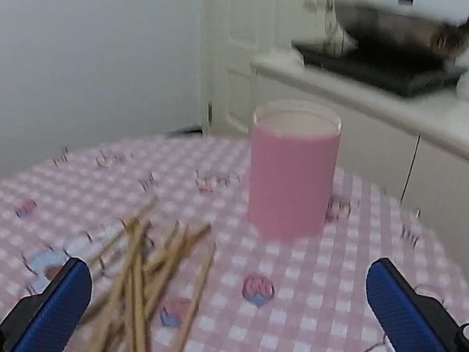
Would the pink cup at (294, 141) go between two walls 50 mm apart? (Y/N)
N
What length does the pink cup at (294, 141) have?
138 mm
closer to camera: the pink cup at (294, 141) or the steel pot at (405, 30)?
the pink cup
